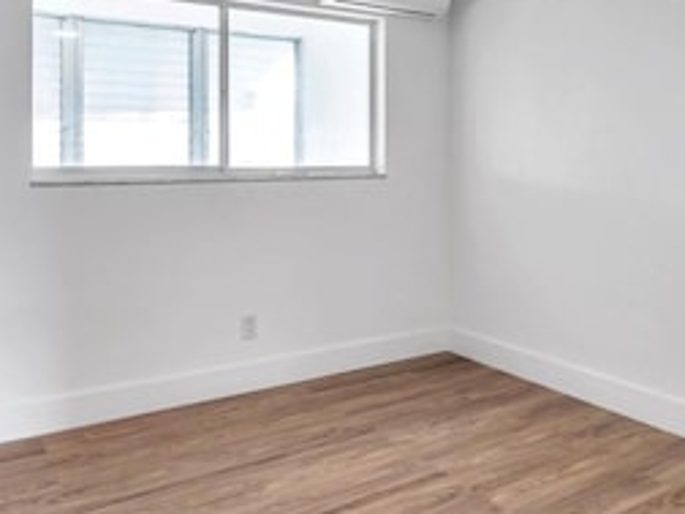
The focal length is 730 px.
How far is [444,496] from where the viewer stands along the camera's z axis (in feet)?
9.08

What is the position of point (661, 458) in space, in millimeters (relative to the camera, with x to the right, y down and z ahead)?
(1302, 792, 3038)

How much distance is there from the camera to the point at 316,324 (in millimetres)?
4110

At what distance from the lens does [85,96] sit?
346 centimetres

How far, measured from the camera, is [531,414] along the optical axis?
139 inches

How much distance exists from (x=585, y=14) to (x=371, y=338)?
213cm

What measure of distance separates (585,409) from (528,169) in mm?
1245

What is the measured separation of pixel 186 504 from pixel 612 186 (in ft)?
7.55

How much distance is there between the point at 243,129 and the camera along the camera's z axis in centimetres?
388

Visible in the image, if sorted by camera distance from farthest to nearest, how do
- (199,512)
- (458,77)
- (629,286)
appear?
(458,77) → (629,286) → (199,512)

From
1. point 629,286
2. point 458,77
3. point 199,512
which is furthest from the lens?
point 458,77

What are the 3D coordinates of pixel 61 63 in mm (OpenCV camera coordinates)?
(-1300, -915, 3390)

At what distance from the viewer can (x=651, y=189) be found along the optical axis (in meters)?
3.26

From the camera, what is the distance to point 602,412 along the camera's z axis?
3.56m

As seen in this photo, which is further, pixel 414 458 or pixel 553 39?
pixel 553 39

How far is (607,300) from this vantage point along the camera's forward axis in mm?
3552

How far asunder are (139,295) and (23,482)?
3.06ft

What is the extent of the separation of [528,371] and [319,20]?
227 centimetres

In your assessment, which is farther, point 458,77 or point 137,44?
point 458,77

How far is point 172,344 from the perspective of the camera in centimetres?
370

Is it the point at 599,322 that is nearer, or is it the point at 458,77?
the point at 599,322

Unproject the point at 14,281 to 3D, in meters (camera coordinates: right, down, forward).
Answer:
(-1.39, 0.08, 3.29)

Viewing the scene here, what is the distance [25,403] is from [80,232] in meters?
0.75
